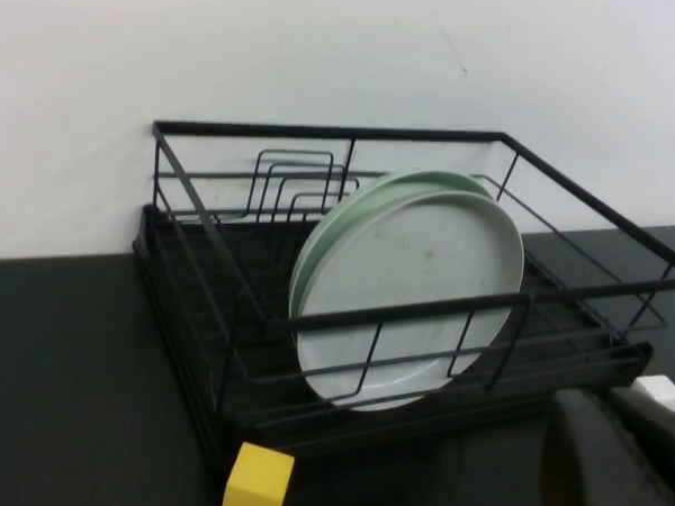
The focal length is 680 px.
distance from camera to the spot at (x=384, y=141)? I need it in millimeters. 751 millimeters
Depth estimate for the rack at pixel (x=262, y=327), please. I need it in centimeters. 41.3 centimeters
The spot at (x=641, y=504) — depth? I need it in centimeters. 7.7 centimeters
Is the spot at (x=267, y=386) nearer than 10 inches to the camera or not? no
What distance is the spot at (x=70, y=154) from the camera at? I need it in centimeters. 60.7 centimeters
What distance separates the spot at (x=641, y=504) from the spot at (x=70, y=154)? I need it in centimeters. 60.7 centimeters
